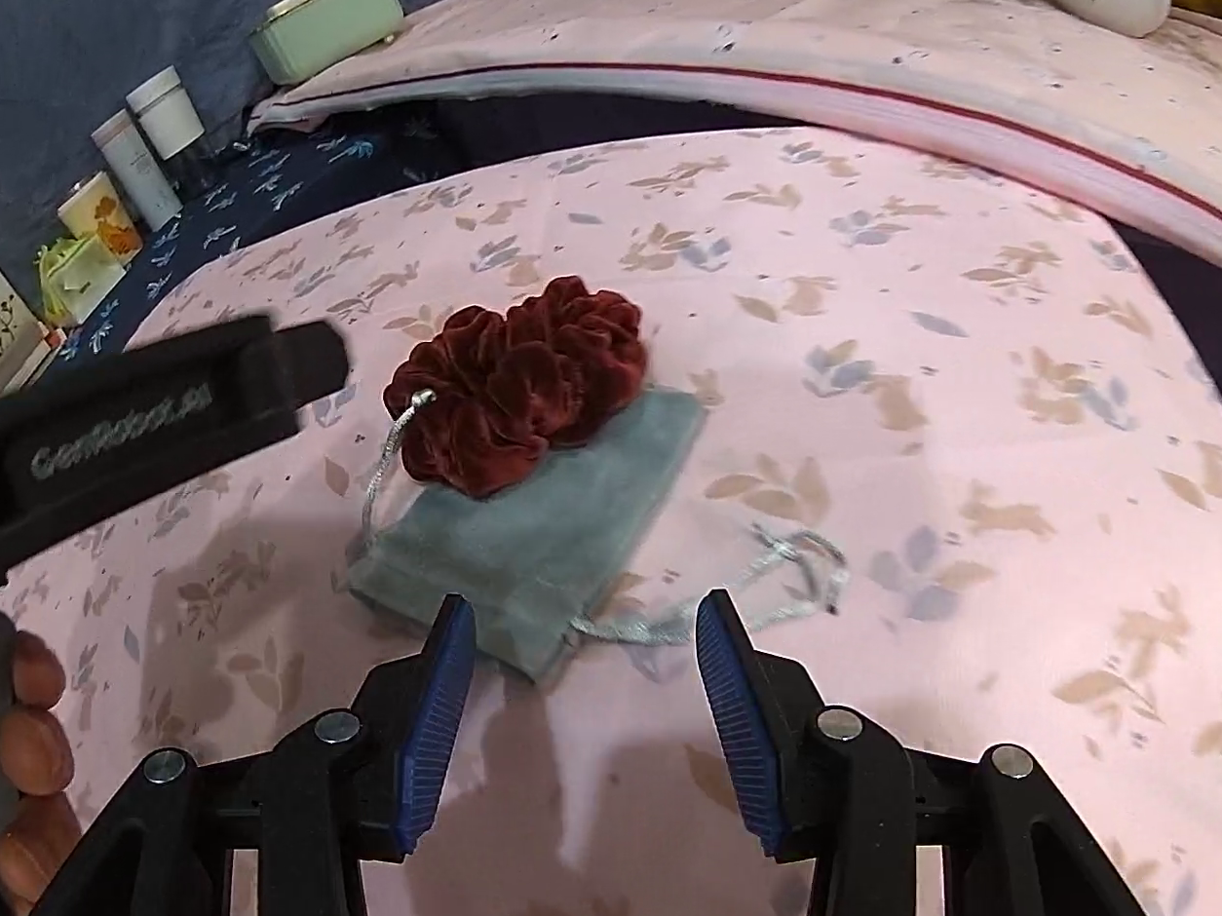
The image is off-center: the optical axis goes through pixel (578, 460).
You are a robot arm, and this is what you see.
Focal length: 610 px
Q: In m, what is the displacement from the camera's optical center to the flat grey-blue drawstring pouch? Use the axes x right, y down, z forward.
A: (-0.012, 0.018, 0.164)
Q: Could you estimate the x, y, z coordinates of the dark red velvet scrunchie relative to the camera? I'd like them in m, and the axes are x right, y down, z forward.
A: (-0.018, -0.023, 0.170)
